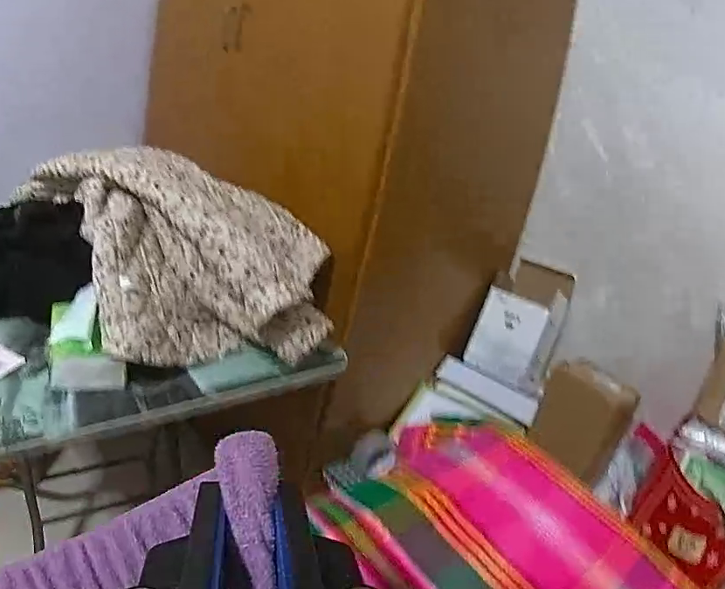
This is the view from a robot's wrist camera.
depth of the spot at pixel (109, 468) (centimeters) = 114.6
depth of the plaid bed seen at (562, 581) (centimeters) = 33.7
depth of the spot at pixel (237, 299) (centimeters) = 68.9
